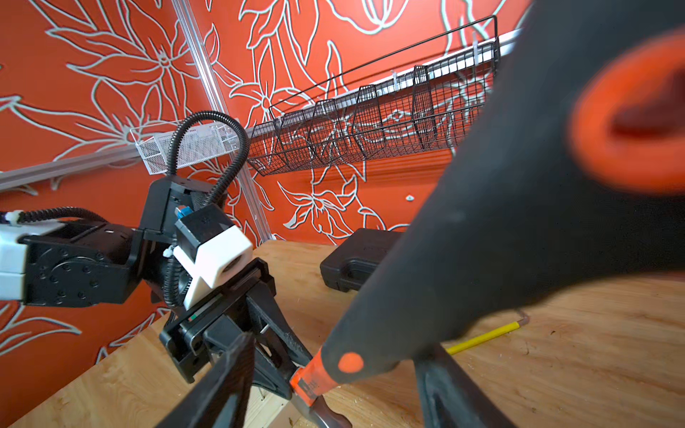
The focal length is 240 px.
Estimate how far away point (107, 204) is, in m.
0.631
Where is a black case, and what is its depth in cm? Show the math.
Position in the image: (350, 263)
Endpoints: (330, 287), (377, 229)
Span in the image = √((377 - 330)² + (287 - 229)²) = 75 px
Actual span ≈ 18.7 cm
Distance from the camera = focal length × actual span / span in the image = 240 × 18.7 / 75 = 59.8 cm
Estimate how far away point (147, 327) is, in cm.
65.1
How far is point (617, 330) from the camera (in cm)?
33.4
